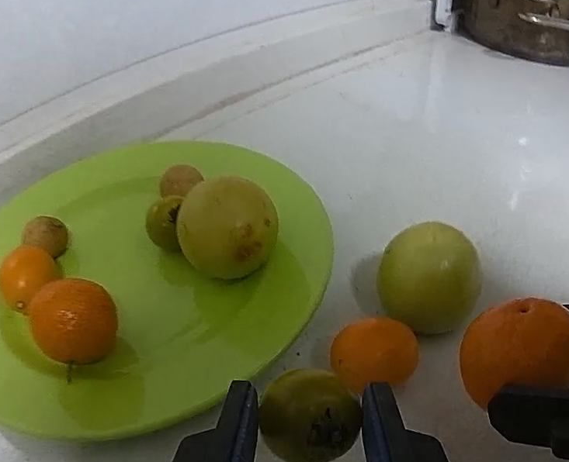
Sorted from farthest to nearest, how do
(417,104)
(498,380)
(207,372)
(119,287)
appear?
(417,104) → (119,287) → (207,372) → (498,380)

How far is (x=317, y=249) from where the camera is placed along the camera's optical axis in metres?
0.236

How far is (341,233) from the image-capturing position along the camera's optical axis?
0.272 metres

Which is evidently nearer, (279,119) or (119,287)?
(119,287)

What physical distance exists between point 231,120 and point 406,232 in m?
0.235

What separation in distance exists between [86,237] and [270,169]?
4.75 inches

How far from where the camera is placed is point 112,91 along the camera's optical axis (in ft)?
1.124

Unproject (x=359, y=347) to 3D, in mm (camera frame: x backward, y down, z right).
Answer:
(-178, 45, 29)

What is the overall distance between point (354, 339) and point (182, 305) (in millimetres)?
90

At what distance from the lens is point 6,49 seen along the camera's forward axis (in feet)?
0.883

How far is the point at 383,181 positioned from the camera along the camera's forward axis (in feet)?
1.031

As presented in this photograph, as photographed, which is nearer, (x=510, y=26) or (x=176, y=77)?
(x=176, y=77)

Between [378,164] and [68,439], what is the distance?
263mm

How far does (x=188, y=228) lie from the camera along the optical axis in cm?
21.8

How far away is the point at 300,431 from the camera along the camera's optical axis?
11.2cm

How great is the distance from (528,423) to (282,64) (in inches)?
16.23

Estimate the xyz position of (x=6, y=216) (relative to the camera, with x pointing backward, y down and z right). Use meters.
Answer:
(-0.275, -0.013, -0.182)

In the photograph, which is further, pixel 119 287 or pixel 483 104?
pixel 483 104

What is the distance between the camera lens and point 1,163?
0.947 feet

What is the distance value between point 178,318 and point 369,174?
169 mm

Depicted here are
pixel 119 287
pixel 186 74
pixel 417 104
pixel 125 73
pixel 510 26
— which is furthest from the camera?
pixel 510 26

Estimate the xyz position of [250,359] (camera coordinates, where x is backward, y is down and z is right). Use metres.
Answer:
(-0.187, 0.052, -0.014)

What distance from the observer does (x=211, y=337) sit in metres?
0.206
